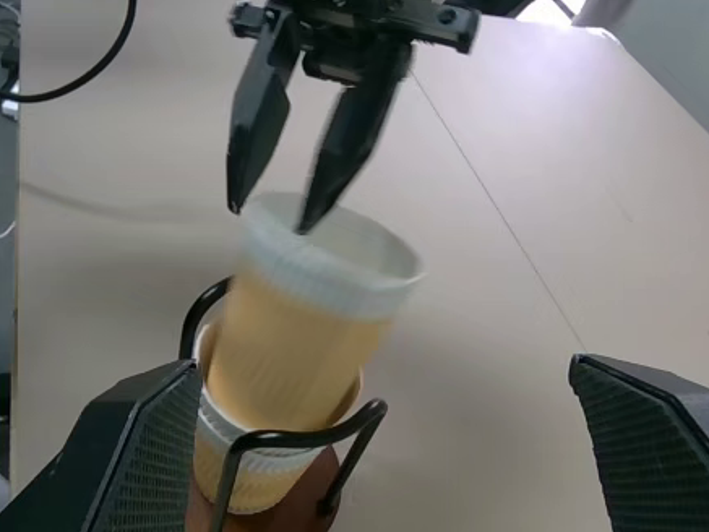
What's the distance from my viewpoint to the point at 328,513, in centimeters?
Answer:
33.2 centimeters
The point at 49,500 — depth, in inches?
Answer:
2.4 inches
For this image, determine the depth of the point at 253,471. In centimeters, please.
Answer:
26.9 centimeters
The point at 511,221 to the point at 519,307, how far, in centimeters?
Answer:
10.1 centimeters
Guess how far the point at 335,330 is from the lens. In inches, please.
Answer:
8.8 inches
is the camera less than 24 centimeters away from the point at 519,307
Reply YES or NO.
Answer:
NO
